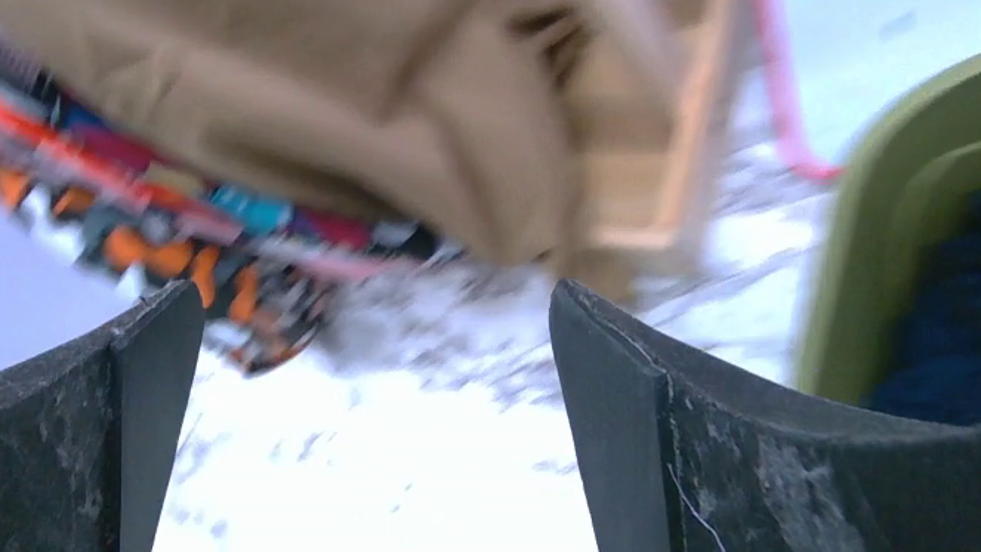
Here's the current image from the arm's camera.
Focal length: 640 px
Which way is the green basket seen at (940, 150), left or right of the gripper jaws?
right
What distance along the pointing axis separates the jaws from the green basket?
95 millimetres
